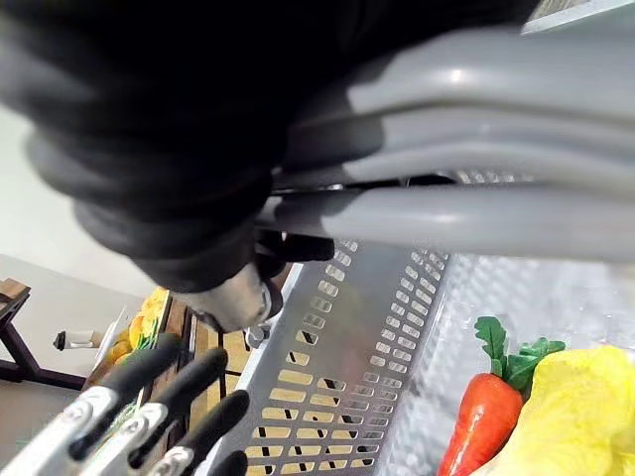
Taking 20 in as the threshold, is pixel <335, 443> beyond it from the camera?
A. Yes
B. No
B
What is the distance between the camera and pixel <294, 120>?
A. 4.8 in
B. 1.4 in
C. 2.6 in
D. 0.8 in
C
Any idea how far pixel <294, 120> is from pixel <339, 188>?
0.8 in.
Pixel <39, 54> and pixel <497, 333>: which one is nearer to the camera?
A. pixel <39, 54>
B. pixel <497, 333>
A
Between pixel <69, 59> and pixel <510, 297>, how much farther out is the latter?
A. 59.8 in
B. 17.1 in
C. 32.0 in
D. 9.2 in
D
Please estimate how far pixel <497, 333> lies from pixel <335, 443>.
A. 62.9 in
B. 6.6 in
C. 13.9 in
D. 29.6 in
B
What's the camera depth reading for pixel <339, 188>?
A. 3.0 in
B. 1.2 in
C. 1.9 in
A
